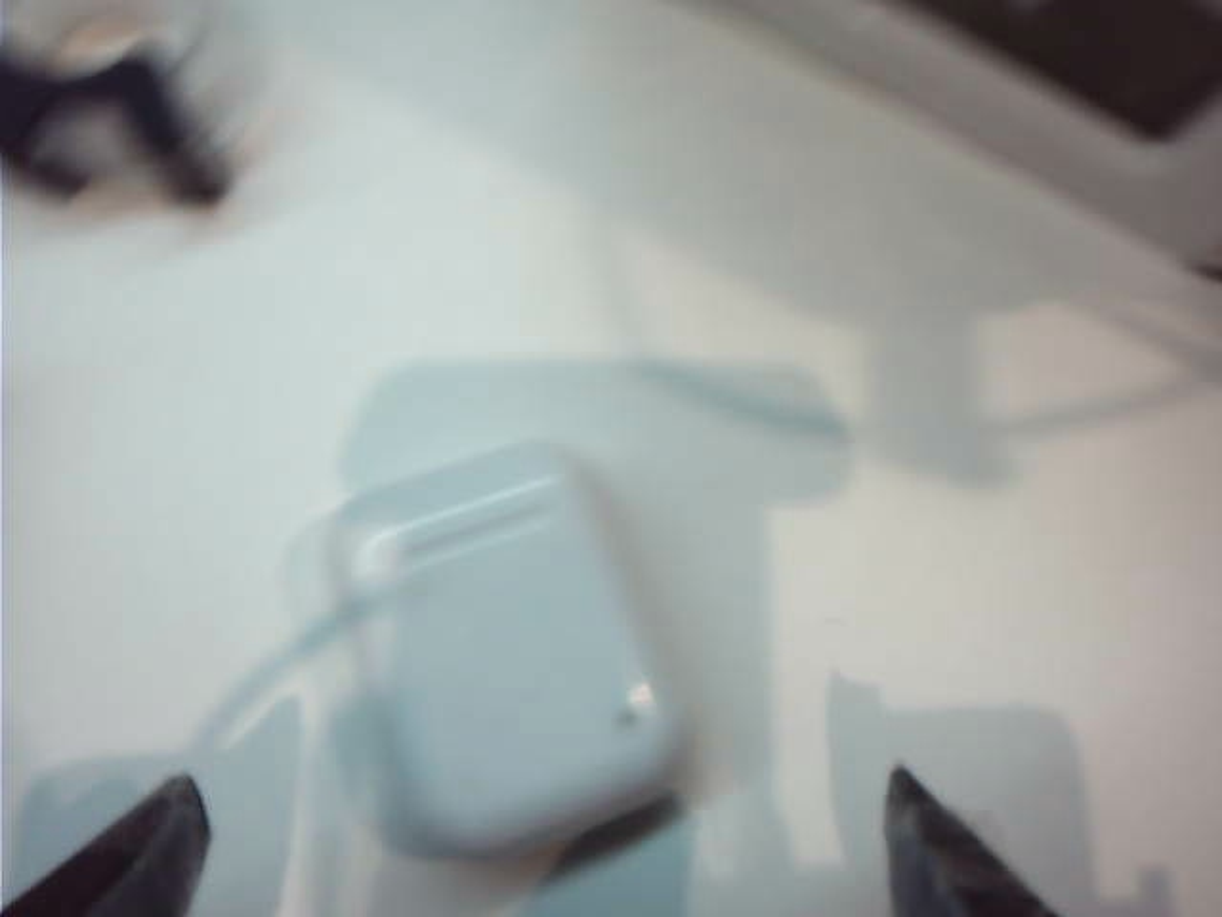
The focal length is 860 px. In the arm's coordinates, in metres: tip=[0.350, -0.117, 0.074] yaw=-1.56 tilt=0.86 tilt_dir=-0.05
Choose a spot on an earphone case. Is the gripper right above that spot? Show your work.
Earphone case: at (505, 660)
Going straight down, the gripper lands at: (542, 800)
Error right in the picture ≈ -0.007 m
Error up in the picture ≈ 0.020 m
Picture right, in the arm's axes = (cos(yaw), sin(yaw)) = (cos(-1.56), sin(-1.56)) = (0.011, -1.000)
Picture up, in the arm's axes = (-sin(yaw), cos(yaw)) = (1.000, 0.011)
Move = error right * picture right + error up * picture up = -0.007 * (0.011, -1.000) + 0.020 * (1.000, 0.011) = (0.020, 0.007) m
Target = tip + move = (0.350, -0.117) + (0.020, 0.007) = (0.370, -0.110) m
Distance to move = sqrt(0.020^2 + 0.007^2) = 0.021 m
Lined up (within 0.02 m)? 0.021 >= 0.02, so no
